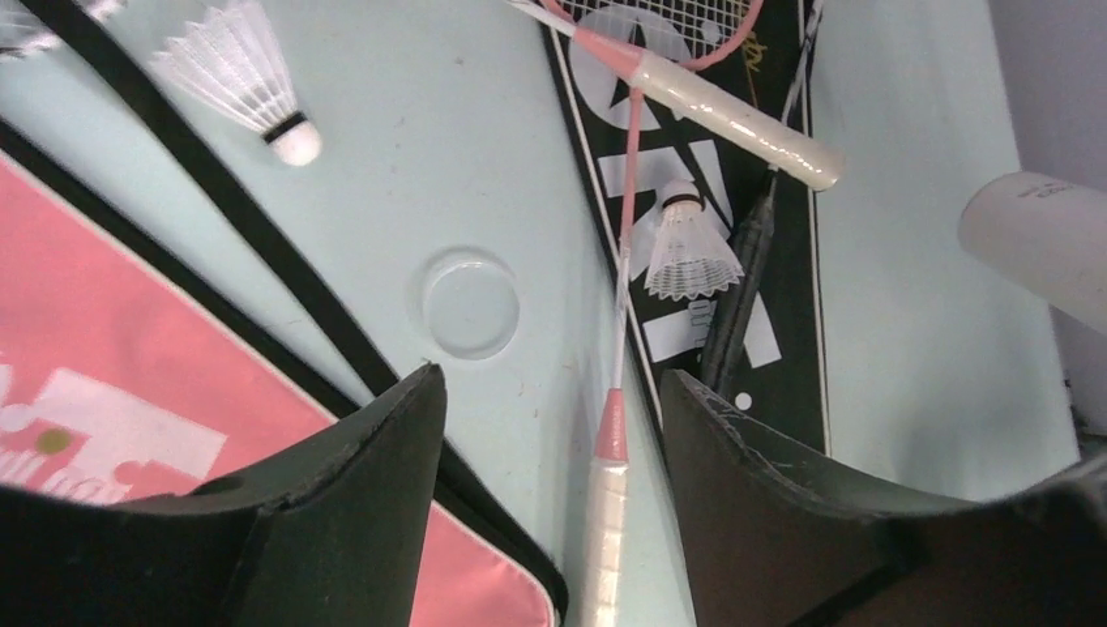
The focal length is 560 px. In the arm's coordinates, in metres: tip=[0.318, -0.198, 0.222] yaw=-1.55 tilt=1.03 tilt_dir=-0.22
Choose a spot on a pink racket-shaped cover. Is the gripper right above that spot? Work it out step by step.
Pink racket-shaped cover: at (105, 379)
Where the gripper would land: (426, 375)
Gap right in the image ≈ -0.157 m
Gap up in the image ≈ -0.001 m
Image right, in the arm's axes = (cos(yaw), sin(yaw)) = (cos(-1.55), sin(-1.55)) = (0.021, -1.000)
Image up, in the arm's axes = (-sin(yaw), cos(yaw)) = (1.000, 0.021)
Move = gap right × image right + gap up × image up = -0.157 × (0.021, -1.000) + (-0.001) × (1.000, 0.021) = (-0.004, 0.157) m
Target = tip + move = (0.318, -0.198) + (-0.004, 0.157) = (0.314, -0.041) m
Distance to move = √((-0.004)² + 0.157²) = 0.157 m
Lined up (within 0.02 m)? 0.157 ≥ 0.02, so no
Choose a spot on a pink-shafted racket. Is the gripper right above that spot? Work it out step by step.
Pink-shafted racket: at (611, 438)
Where the gripper would land: (426, 375)
Gap right in the image ≈ 0.112 m
Gap up in the image ≈ -0.040 m
Image right, in the arm's axes = (cos(yaw), sin(yaw)) = (cos(-1.55), sin(-1.55)) = (0.021, -1.000)
Image up, in the arm's axes = (-sin(yaw), cos(yaw)) = (1.000, 0.021)
Move = gap right × image right + gap up × image up = 0.112 × (0.021, -1.000) + (-0.040) × (1.000, 0.021) = (-0.038, -0.113) m
Target = tip + move = (0.318, -0.198) + (-0.038, -0.113) = (0.280, -0.311) m
Distance to move = √((-0.038)² + (-0.113)²) = 0.119 m
Lined up (within 0.02 m)? 0.119 ≥ 0.02, so no
